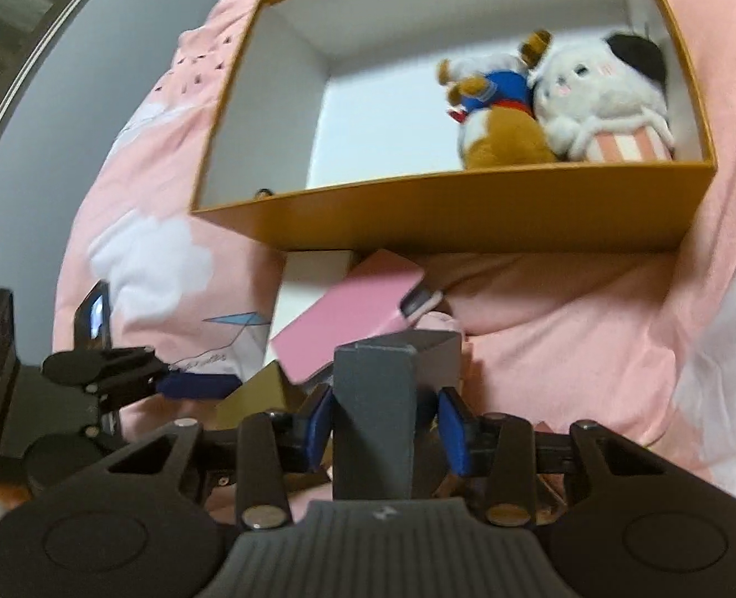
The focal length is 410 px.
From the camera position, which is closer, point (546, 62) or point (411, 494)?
point (411, 494)

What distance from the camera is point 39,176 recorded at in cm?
99.1

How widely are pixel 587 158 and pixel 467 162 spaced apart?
67mm

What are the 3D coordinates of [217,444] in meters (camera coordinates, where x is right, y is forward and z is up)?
(-0.034, 0.084, -0.032)

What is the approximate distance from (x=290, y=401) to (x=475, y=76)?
0.714 feet

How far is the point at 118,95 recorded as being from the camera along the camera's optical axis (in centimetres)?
117.0

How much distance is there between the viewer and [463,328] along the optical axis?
25.4 centimetres

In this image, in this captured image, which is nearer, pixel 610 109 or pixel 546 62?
pixel 610 109

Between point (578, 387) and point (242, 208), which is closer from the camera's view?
point (578, 387)

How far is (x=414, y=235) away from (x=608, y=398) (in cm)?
14.7

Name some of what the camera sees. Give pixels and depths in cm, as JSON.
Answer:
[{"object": "grey box", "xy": [375, 412], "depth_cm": 12.0}]

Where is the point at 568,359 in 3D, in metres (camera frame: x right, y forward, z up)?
(0.111, 0.210, -0.034)

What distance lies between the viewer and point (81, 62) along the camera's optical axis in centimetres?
101.4

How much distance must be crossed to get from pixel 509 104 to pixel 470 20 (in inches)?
6.06

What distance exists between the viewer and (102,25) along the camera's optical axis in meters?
1.035

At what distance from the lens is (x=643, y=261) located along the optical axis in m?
0.200

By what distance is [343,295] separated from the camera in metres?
0.265

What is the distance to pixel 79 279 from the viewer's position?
0.361 metres
